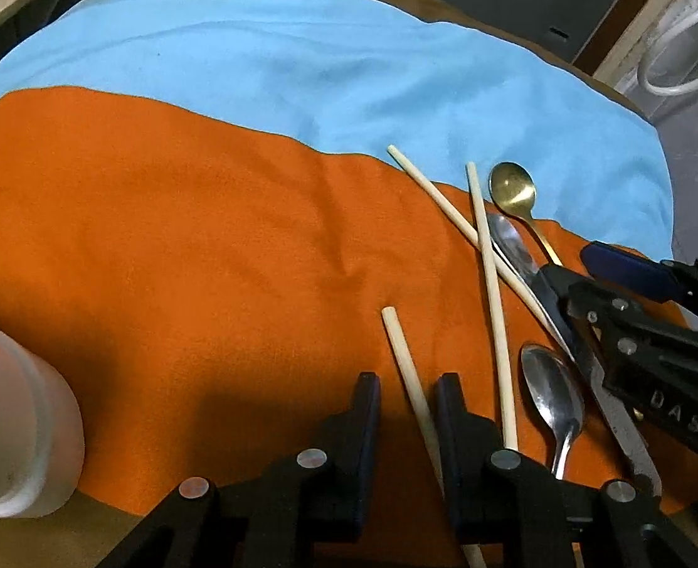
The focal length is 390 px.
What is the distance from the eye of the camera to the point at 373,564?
0.300 feet

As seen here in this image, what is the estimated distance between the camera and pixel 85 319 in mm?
107

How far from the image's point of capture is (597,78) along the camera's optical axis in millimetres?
592

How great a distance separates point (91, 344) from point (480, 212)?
0.533 feet

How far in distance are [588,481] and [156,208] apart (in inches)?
7.65

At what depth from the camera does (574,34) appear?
0.789 metres

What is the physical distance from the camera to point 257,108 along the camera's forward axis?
0.158 m

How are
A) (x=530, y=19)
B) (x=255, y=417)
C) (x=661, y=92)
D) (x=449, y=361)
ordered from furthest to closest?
(x=530, y=19), (x=661, y=92), (x=449, y=361), (x=255, y=417)

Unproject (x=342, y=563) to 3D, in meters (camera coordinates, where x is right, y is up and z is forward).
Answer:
(-0.005, -0.080, 0.090)

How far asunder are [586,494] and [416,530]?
57 mm

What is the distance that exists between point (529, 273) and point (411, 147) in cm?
8.0

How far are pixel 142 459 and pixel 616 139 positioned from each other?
31.7 centimetres

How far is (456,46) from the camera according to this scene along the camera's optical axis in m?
0.205

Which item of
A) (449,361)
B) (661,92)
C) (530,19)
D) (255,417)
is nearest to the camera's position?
(255,417)

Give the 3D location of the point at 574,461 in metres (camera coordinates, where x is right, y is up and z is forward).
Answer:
(0.085, -0.070, 0.119)

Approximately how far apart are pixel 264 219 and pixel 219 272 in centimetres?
2.6

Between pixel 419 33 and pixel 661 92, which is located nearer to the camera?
pixel 419 33

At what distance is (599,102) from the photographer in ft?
0.728

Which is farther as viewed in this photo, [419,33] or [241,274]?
[419,33]

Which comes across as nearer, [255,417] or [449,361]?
[255,417]

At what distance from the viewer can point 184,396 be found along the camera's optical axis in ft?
0.350

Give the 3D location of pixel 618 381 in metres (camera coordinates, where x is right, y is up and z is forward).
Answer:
(0.093, -0.034, 0.107)

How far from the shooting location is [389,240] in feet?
0.483
